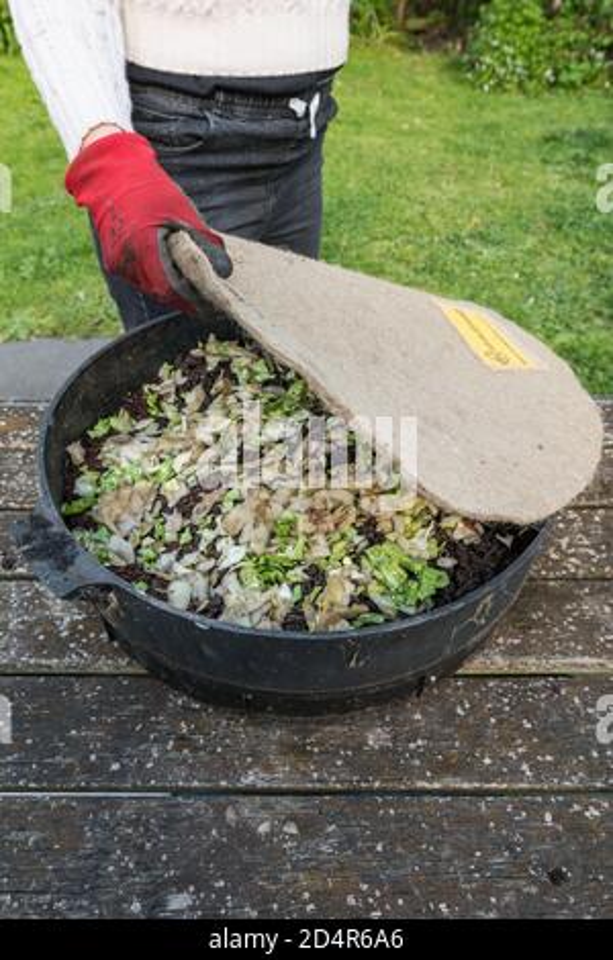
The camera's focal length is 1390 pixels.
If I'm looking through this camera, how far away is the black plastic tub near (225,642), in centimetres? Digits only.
131.7
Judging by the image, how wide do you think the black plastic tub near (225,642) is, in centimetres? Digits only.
44.3
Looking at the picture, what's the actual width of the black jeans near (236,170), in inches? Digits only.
15.4
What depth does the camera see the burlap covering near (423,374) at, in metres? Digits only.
1.463
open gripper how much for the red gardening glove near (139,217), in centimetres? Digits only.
10.2
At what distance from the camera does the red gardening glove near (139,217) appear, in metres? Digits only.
1.444
